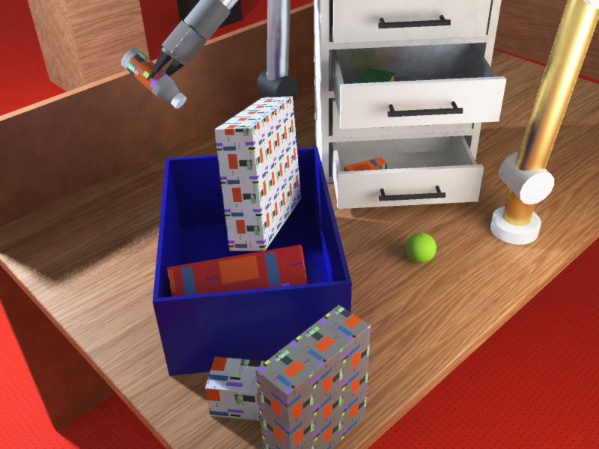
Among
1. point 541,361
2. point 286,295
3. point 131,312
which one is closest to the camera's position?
point 286,295

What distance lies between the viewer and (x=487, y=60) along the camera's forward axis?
1.359m

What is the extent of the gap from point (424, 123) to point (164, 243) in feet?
1.742

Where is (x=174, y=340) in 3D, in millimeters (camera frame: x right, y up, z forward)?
(-197, -181, 1046)

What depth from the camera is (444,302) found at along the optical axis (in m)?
1.212

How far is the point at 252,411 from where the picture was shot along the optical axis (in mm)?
1010

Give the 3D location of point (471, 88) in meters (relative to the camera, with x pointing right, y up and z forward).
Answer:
(0.314, 0.248, 1.217)

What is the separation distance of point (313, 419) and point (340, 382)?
6.0 centimetres

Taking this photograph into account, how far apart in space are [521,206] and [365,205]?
31.5 cm

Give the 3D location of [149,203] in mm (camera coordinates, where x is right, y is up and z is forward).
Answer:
(-333, 47, 1480)

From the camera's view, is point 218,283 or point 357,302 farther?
point 357,302

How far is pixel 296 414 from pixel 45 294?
63.5 centimetres

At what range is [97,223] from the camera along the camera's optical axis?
1.426 meters

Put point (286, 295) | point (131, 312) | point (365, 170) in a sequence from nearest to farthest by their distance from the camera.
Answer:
point (286, 295) < point (131, 312) < point (365, 170)

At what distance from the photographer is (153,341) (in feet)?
3.793

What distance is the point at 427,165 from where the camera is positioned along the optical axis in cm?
153.5

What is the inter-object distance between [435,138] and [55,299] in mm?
904

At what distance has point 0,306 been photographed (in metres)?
2.202

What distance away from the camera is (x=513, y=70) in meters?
1.956

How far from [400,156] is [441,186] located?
0.203 m

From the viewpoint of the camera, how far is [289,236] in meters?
1.369

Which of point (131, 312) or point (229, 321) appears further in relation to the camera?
point (131, 312)

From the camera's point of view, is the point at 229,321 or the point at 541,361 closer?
the point at 229,321
